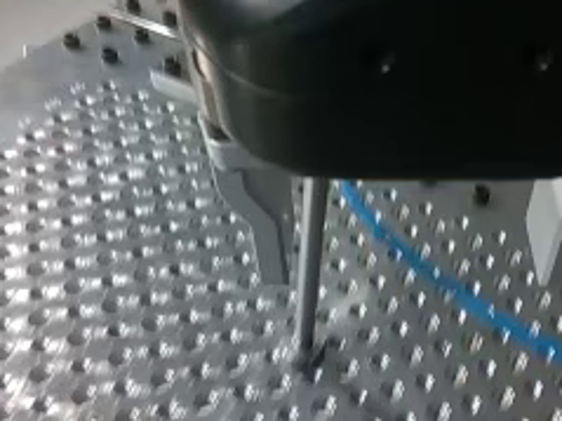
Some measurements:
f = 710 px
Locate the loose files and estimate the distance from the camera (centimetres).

not visible

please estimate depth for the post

25.9 cm

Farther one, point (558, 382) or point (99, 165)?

point (99, 165)

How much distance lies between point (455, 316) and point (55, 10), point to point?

182.0 cm

